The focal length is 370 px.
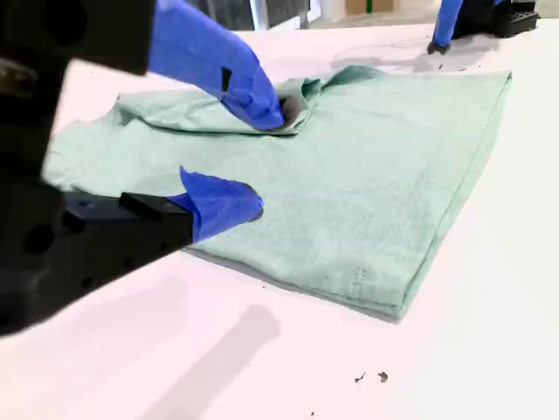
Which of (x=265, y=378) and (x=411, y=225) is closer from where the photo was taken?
(x=265, y=378)

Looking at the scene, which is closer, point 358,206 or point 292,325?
point 292,325

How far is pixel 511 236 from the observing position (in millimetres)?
163

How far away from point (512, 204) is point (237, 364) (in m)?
0.145

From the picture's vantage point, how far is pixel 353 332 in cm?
13.1

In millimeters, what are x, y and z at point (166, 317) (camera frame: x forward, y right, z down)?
(145, -51, 48)

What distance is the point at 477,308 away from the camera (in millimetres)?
134

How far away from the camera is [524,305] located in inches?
5.25

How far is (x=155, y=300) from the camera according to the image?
15.3 centimetres

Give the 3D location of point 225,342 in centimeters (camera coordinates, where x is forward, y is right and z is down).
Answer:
(13.3, -2.6, 5.4)

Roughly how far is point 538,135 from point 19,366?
0.282m

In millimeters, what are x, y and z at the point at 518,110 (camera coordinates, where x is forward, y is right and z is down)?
(265, 151, -69)

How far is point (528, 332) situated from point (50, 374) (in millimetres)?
159

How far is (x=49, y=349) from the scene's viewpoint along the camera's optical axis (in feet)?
0.454

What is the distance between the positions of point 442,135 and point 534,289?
0.130m

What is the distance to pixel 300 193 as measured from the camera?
204mm

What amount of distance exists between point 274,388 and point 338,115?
0.225 meters

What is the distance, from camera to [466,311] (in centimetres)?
13.4

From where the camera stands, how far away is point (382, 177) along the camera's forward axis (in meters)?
0.208

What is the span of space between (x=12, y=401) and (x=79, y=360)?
0.021 metres
